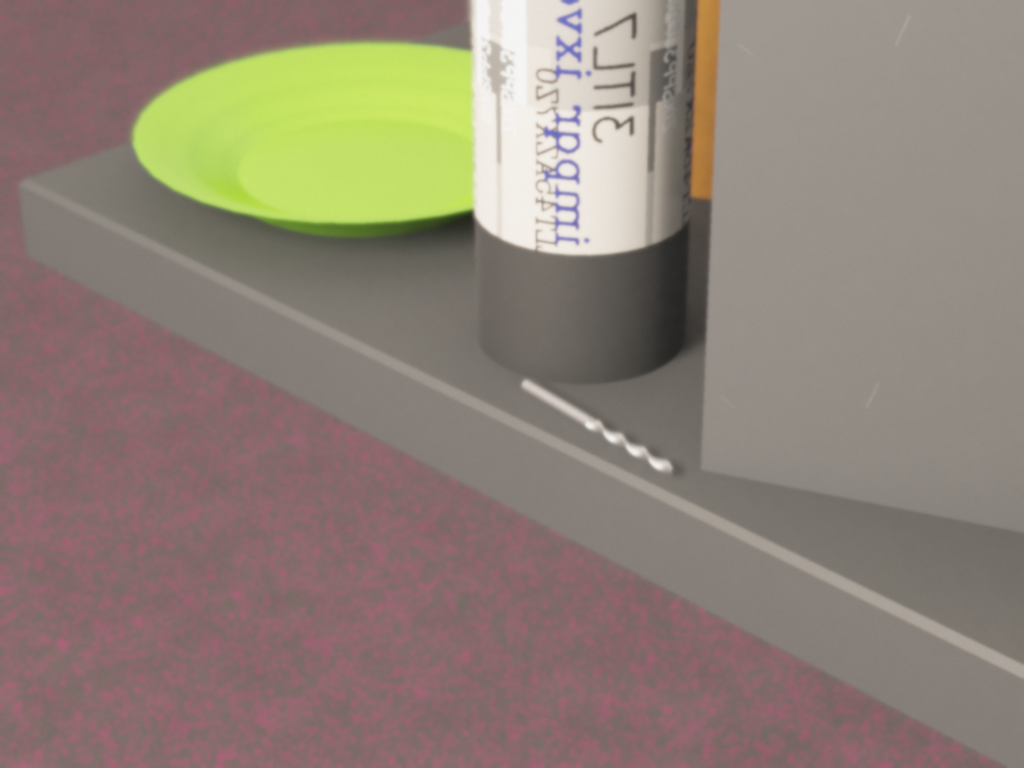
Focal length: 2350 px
depth diff the plate at (323, 138) - point (601, 233)	16.2 cm.
distance between the plate at (323, 138) and point (110, 311)	198.9 cm.
est. distance point (861, 665) to point (116, 559)	177.7 cm.
